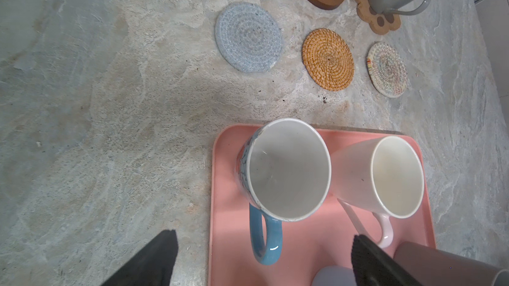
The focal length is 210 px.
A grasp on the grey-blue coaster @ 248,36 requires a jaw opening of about ten centimetres.
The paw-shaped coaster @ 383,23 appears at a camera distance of forty-three centimetres.
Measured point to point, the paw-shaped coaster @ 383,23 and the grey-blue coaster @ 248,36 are thirty-one centimetres apart.
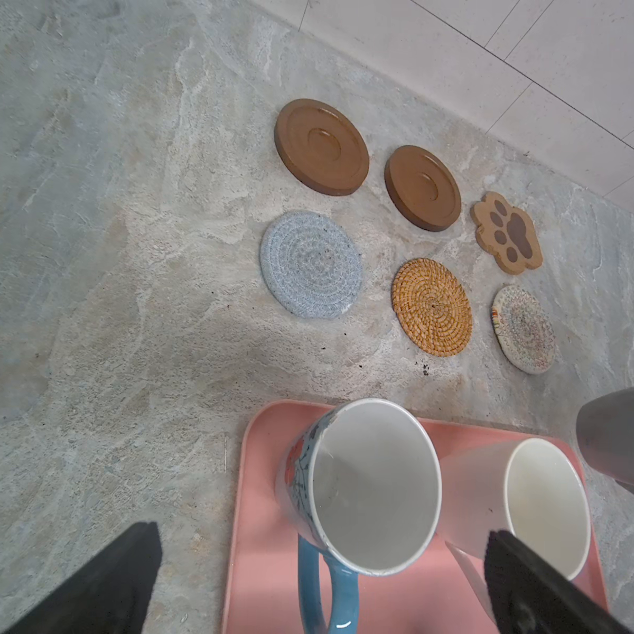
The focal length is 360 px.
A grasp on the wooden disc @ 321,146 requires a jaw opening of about eleven centimetres.
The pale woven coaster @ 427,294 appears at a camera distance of thirty-nine centimetres.
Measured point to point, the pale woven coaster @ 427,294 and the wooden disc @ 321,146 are nineteen centimetres apart.
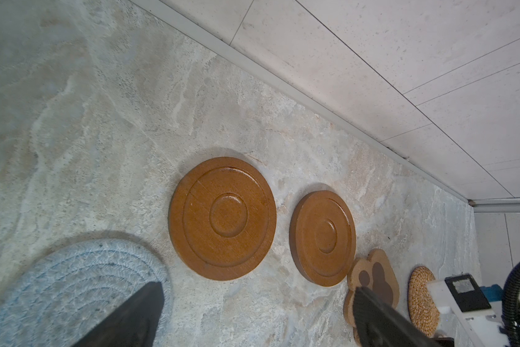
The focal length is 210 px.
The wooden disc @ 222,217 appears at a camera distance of twenty centimetres.
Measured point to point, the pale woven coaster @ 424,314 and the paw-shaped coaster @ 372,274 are sixteen centimetres apart.
